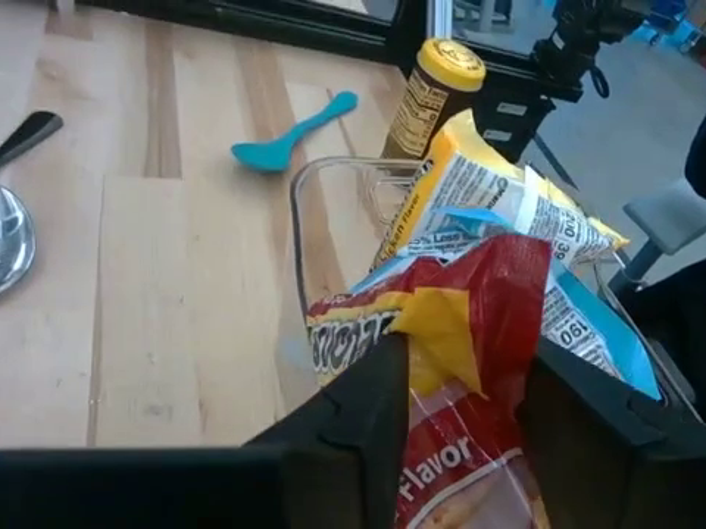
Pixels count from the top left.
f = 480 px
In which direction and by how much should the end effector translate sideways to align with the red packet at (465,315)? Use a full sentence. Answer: Measured sideways from the fingers, the position of the red packet at (465,315) is 2 millimetres left.
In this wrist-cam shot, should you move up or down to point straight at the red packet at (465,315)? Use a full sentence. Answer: In this camera frame, the fingers aim at the red packet at (465,315) once they move up.
